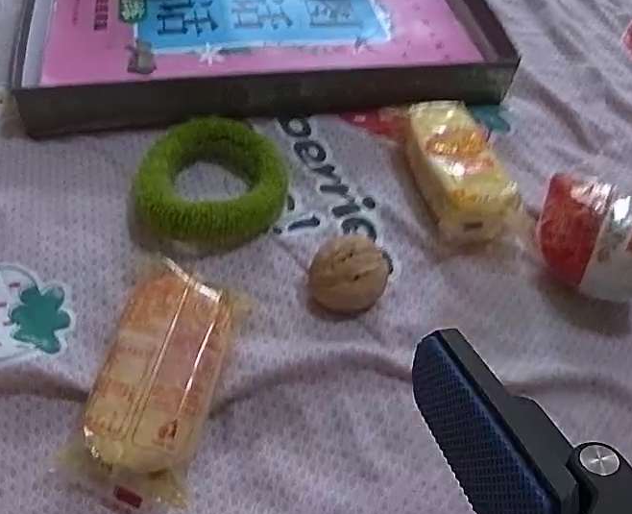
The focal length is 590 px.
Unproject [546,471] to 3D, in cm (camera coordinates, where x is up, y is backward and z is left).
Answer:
(-3.2, -7.9, -3.5)

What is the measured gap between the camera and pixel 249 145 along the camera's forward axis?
0.965ft

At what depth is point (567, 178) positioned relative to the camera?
275 mm

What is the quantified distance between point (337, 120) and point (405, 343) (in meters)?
0.141

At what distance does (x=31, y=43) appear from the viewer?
30.9 cm

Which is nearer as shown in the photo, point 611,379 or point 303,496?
point 303,496

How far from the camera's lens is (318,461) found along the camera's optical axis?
0.218 metres

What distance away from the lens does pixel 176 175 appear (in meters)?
0.292

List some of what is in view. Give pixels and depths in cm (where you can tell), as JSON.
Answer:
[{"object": "dark tray", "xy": [269, 108], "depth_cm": 32.1}, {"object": "green ring", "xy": [211, 183]}, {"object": "red-white egg", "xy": [605, 240], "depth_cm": 24.6}]

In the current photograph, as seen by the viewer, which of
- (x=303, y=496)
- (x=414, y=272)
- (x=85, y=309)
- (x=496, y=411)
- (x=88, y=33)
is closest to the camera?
(x=496, y=411)

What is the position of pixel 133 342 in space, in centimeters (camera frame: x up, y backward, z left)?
(-3.3, -21.4, 6.7)

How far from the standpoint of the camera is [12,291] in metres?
0.237

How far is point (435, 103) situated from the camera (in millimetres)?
312

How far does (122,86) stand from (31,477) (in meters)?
0.197

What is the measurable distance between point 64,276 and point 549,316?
224 millimetres

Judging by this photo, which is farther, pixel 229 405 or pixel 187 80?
pixel 187 80

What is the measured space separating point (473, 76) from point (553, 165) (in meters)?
0.071

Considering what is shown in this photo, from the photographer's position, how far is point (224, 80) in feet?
0.976
